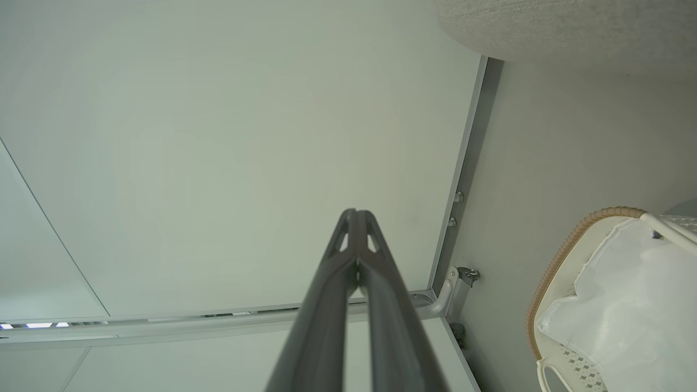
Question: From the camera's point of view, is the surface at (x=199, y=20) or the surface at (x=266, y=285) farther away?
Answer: The surface at (x=266, y=285).

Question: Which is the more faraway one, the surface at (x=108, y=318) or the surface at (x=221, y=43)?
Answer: The surface at (x=108, y=318).

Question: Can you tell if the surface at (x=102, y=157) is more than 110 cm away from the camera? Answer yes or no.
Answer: No.

